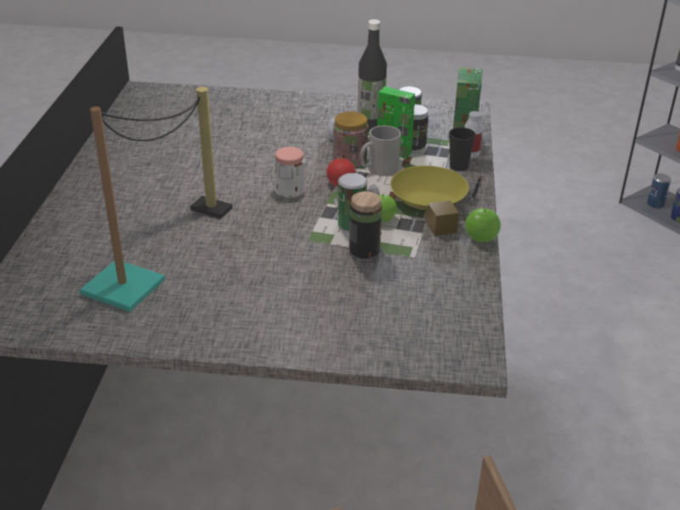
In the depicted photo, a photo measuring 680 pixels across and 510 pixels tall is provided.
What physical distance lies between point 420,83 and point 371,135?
2235 millimetres

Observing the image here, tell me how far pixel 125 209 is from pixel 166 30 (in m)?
2.953

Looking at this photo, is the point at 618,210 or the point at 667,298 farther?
the point at 618,210

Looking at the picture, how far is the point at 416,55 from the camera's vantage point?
468.6cm

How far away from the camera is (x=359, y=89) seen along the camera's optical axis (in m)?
2.445

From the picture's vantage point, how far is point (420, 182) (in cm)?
225.8

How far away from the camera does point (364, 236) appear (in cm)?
196.7

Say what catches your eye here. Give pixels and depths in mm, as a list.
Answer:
- jar (350, 137): 2275 mm
- block (442, 218): 2062 mm

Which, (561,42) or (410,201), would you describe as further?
(561,42)

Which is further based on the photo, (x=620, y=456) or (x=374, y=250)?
(x=620, y=456)

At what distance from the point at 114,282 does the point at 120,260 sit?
0.212 ft

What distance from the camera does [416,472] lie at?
2.423m

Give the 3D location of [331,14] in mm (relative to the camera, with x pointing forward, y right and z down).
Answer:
(4701, -46, -1247)

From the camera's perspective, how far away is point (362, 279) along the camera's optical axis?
1949 mm

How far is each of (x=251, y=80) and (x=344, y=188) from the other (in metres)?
2.525

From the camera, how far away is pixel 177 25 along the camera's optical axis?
4.848 meters

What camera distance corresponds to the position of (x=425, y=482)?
7.858ft

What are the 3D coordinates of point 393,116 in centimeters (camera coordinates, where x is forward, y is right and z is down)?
(232.5, 13.6, -35.4)
